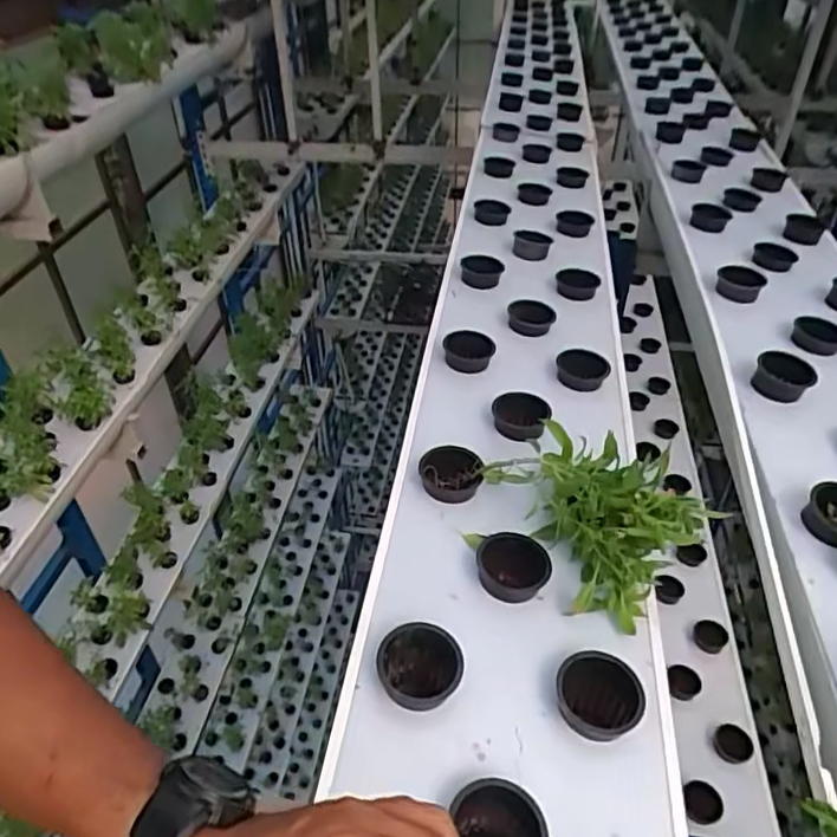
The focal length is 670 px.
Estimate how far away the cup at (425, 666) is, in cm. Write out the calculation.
Edge pixels: (420, 622), (420, 711)
Physical span ≈ 8.4 cm
Span in the image = 711 − 622 = 89 px
Depth = focal length × physical span / span in the image = 670 × 8.4 / 89 = 63.2 cm
